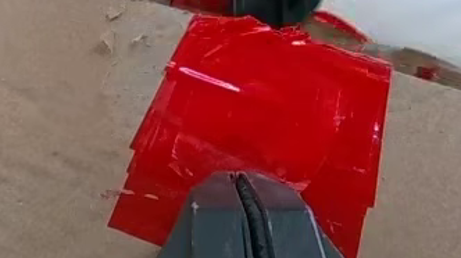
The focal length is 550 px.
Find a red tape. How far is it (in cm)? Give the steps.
Position in the image: (263, 119)
Endpoints: (144, 118), (378, 171)
Size in pixels = √((378 - 144)² + (171 - 118)²) = 240 px
Real size ≈ 4.9 cm
Depth = focal length × real size / size in pixels = 550 × 4.9 / 240 = 11.2 cm
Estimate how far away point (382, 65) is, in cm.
12.1
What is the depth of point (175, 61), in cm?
12.0
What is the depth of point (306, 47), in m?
0.119
